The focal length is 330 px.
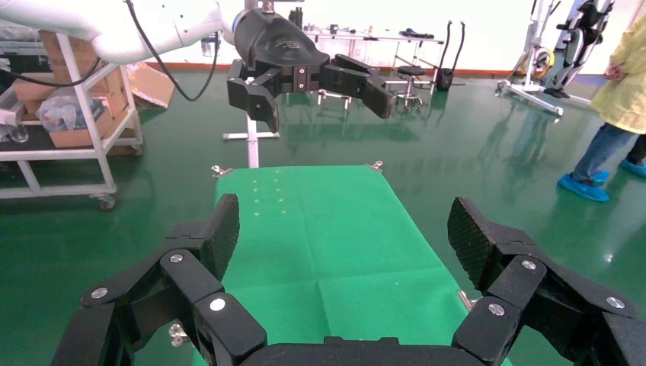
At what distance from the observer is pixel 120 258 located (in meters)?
1.492

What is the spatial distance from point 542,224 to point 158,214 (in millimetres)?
2197

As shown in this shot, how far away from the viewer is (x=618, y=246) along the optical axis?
72.19 inches

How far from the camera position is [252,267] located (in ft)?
2.593

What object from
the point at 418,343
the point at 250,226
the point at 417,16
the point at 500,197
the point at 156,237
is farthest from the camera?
the point at 417,16

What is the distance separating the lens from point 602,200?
218.4cm

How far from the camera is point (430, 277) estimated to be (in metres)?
0.787

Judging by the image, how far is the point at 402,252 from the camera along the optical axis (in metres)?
0.852

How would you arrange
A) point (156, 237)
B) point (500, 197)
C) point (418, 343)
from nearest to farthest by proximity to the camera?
point (418, 343) → point (156, 237) → point (500, 197)

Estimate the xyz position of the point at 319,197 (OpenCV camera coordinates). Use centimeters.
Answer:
(-1.8, 3.5, 104.9)

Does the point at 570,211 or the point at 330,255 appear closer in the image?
the point at 330,255

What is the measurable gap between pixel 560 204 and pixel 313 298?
2.117 meters

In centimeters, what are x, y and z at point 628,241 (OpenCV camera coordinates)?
(172.4, 31.0, 186.8)

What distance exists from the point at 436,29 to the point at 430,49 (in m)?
0.233

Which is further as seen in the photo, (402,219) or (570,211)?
(570,211)

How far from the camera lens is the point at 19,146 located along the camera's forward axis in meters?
1.613

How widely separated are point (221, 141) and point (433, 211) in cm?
159.6

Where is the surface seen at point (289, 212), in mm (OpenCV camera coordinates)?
(-104, 76, 983)

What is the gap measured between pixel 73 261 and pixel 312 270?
129.6 centimetres

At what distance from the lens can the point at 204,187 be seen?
197.1 cm

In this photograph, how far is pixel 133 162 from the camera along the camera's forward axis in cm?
222.0

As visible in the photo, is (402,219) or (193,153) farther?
(193,153)

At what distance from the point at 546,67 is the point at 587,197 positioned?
2.600 m
